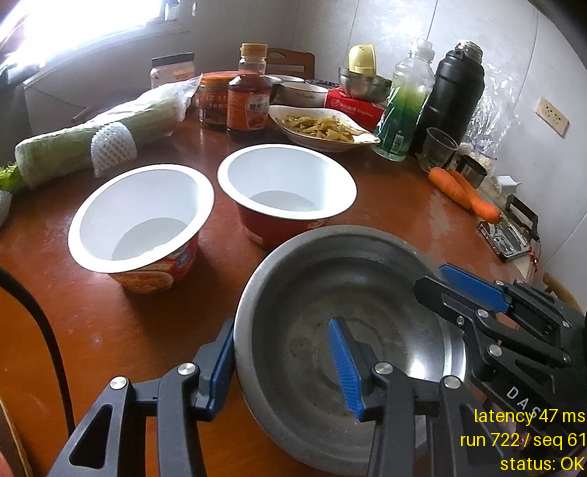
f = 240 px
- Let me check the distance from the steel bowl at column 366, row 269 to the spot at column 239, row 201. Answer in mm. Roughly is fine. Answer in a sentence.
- The spot at column 239, row 201 lies at a distance from the steel bowl at column 366, row 269 of about 98 millimetres.
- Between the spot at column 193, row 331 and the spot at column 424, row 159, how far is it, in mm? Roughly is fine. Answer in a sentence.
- The distance separating the spot at column 424, row 159 and the spot at column 193, row 331 is roughly 444 millimetres.
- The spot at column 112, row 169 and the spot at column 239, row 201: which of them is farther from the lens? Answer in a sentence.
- Comparing the spot at column 239, row 201 and the spot at column 112, row 169, the more distant object is the spot at column 112, row 169.
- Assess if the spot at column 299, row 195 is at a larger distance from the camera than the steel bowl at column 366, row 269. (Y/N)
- Y
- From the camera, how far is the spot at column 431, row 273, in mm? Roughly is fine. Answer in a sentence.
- From the look of it, the spot at column 431, row 273 is 144 millimetres from the camera.
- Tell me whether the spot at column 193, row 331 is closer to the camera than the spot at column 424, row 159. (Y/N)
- Y
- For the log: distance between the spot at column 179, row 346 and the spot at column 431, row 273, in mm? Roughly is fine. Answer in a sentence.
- The segment joining the spot at column 179, row 346 and the spot at column 431, row 273 has a length of 176 millimetres.
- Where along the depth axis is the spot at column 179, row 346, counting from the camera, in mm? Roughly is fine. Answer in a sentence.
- The spot at column 179, row 346 sits 129 millimetres from the camera.
